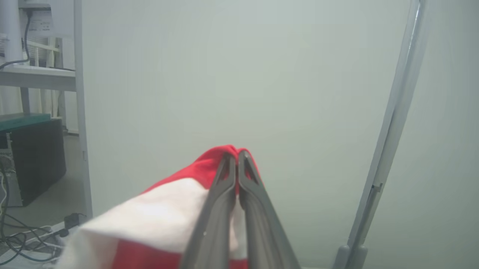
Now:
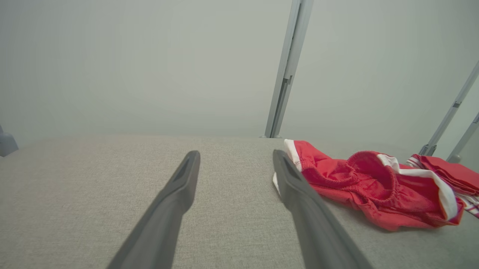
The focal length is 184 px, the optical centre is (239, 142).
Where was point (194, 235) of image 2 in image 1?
out of view
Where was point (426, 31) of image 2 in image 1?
out of view
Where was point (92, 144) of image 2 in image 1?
out of view
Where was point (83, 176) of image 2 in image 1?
out of view
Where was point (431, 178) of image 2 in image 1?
out of view
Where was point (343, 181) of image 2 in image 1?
out of view
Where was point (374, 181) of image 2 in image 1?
out of view
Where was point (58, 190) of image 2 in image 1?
out of view
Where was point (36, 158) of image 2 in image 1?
out of view
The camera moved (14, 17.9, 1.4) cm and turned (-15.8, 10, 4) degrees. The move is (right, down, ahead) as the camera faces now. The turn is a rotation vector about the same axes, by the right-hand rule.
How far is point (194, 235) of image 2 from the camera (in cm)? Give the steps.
Same point in image 1: out of view, so can't triangulate
Depth ~ 20.9 cm
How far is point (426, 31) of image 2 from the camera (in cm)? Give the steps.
Same point in image 1: out of view, so can't triangulate
Depth ~ 70.9 cm
